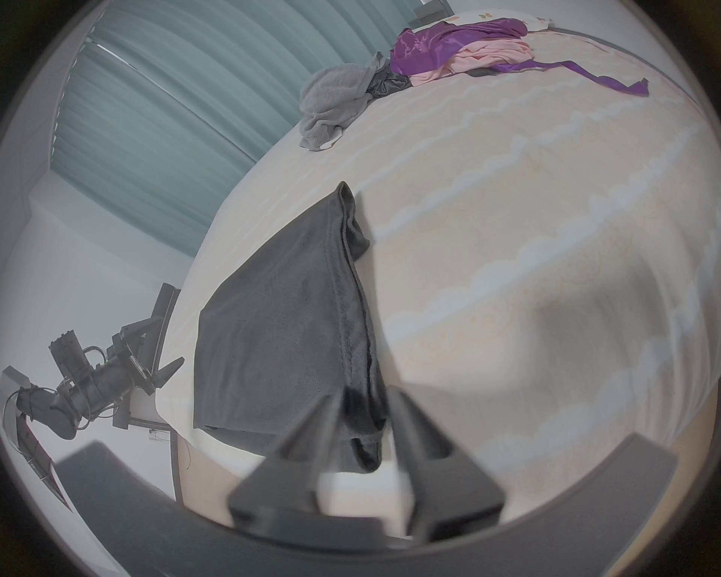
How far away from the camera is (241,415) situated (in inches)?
6.67

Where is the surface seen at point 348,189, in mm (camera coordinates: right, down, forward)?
(-13, -106, 194)

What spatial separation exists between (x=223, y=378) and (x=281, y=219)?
0.786ft

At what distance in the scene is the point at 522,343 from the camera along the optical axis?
2.71 inches

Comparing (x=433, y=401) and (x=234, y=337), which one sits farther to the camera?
(x=234, y=337)

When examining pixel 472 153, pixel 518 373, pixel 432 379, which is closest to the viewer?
pixel 518 373

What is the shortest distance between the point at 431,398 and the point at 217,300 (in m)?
0.35

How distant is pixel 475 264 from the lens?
96 mm

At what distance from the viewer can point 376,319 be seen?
0.416 feet

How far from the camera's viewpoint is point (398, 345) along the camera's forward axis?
10.4 centimetres

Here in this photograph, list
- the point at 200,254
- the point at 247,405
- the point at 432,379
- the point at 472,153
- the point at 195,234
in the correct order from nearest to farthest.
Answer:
the point at 432,379 → the point at 472,153 → the point at 247,405 → the point at 200,254 → the point at 195,234

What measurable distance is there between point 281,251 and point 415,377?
0.21 m

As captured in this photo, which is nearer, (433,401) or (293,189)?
(433,401)

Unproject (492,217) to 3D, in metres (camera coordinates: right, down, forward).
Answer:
(0.080, -0.043, 0.100)

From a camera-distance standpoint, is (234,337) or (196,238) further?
(196,238)

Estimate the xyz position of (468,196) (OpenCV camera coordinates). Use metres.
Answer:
(0.074, -0.063, 0.115)

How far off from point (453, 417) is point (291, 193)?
359 mm

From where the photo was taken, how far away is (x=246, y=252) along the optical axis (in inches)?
12.45

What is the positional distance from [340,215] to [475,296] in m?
0.14

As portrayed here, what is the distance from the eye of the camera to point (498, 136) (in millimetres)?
117

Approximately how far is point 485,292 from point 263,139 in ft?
5.84

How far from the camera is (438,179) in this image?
0.446 feet

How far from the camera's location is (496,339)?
0.252 ft
